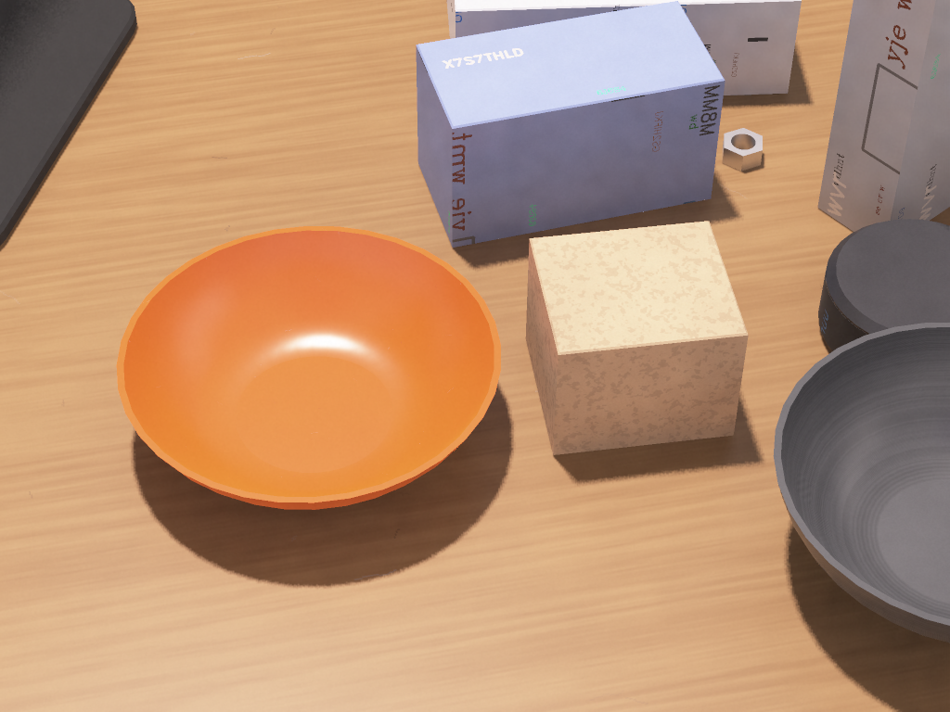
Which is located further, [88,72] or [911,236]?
[88,72]

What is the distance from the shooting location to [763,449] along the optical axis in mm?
880

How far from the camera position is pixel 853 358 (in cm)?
85.4

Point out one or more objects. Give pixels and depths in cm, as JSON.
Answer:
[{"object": "box", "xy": [567, 121], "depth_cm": 93.0}]

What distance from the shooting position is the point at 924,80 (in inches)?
35.24

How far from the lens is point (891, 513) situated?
850 mm

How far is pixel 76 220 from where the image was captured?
3.215 feet

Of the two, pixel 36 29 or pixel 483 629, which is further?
pixel 36 29

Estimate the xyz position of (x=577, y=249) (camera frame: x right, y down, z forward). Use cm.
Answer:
(4.5, -4.6, 87.3)

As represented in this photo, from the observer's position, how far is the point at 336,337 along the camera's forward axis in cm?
91.8

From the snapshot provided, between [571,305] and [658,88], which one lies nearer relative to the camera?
[571,305]

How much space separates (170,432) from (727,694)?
0.26m

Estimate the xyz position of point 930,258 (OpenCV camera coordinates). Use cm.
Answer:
(20.7, -4.4, 91.4)

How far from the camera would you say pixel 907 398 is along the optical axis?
0.87 m

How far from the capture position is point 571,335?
0.84 m

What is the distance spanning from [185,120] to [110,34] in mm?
74

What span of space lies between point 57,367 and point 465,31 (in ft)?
0.88

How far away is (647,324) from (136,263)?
0.26 metres
